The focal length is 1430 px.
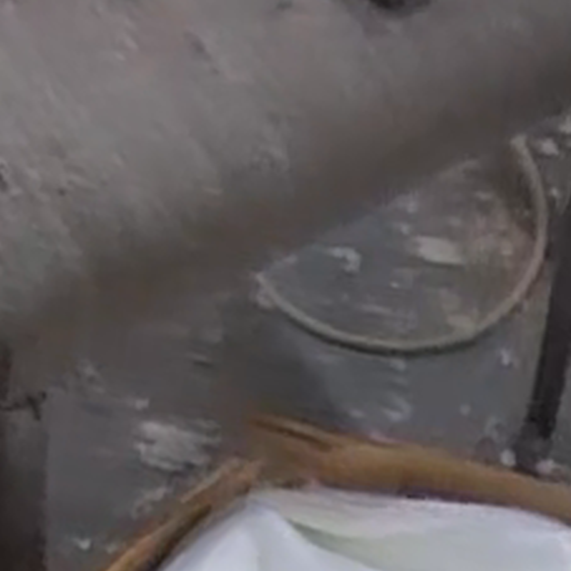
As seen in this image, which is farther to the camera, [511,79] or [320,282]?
[320,282]

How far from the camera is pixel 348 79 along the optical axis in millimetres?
699

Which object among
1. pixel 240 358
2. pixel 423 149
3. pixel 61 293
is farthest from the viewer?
pixel 240 358

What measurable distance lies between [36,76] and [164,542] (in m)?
0.261

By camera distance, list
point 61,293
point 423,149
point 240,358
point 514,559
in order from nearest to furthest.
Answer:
point 61,293 → point 423,149 → point 514,559 → point 240,358

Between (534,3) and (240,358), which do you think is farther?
(240,358)

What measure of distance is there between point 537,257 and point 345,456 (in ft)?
1.483

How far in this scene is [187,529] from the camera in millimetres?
771

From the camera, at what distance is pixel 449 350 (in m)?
1.134

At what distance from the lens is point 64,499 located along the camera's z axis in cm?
105.1

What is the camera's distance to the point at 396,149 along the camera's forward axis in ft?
2.205

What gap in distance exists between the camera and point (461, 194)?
4.023 ft

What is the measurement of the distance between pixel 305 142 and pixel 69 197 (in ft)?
0.383

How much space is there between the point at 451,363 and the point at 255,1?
49.1cm

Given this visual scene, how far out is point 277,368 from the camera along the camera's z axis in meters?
1.119

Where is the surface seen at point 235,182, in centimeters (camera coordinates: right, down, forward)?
(-2.3, -4.7, 65.1)

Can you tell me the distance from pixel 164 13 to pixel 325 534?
308 mm

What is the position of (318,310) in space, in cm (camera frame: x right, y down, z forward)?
(2.6, 2.0, 115.7)

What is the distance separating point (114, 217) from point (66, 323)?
54 mm

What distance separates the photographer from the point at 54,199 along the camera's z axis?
62.7 cm

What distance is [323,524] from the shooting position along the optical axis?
81.9 cm

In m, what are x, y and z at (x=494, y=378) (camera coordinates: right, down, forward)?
(0.158, 0.070, 1.127)

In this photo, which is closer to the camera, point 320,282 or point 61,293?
point 61,293
